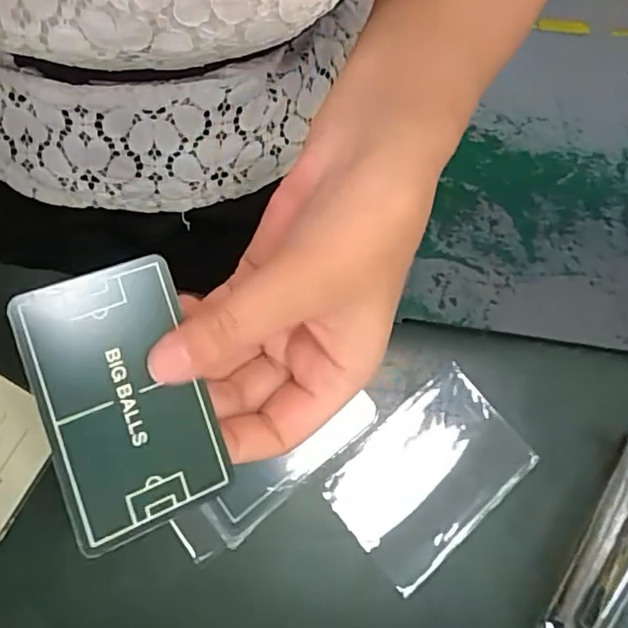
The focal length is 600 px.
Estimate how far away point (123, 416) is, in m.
0.195
